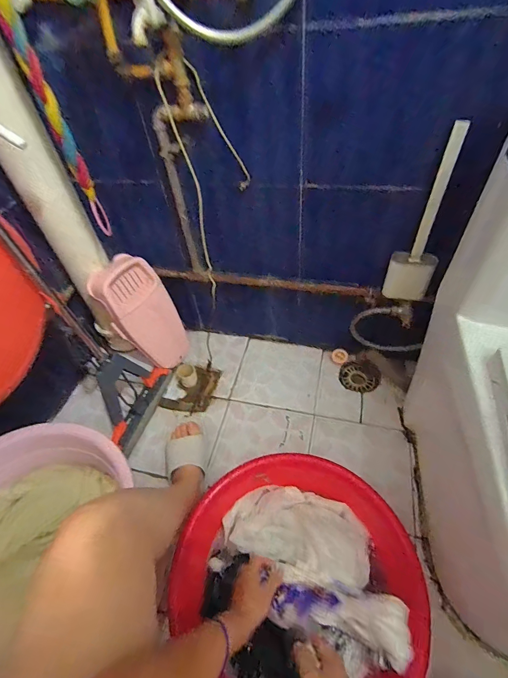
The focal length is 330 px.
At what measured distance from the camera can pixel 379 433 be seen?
0.867 m

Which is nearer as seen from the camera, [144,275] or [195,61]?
[195,61]

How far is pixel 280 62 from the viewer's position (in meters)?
0.561

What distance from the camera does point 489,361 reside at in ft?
1.651

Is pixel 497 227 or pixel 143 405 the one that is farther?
pixel 143 405

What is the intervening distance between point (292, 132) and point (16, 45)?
0.459 meters

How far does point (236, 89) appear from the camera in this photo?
0.607 m

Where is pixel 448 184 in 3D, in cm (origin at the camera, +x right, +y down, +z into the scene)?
(35.7, -28.4, 61.2)

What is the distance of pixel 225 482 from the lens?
26.94 inches

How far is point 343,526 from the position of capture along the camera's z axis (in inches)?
26.19

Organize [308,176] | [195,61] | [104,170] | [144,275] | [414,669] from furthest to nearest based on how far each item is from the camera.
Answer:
[144,275] → [104,170] → [308,176] → [195,61] → [414,669]

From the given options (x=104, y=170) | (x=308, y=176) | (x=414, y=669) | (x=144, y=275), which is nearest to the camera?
(x=414, y=669)

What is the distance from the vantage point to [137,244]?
3.104ft

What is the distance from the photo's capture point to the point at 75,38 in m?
0.627

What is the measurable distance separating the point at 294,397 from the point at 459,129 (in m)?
0.701

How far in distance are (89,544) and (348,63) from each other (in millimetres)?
789

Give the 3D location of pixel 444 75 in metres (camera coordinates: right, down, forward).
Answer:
(0.313, -0.431, 0.547)

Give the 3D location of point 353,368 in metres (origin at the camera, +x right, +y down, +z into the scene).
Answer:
(0.303, 0.088, 1.012)

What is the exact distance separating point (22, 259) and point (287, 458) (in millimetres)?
647

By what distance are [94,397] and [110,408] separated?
0.218 meters

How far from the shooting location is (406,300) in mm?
782

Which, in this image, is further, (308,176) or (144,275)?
(144,275)

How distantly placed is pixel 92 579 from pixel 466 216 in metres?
0.759
